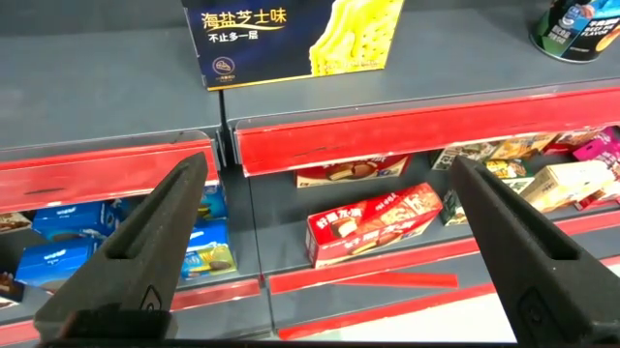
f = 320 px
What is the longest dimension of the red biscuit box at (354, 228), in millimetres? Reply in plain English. Around 235 millimetres, longest side.
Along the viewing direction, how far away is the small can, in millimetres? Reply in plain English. 267 millimetres.
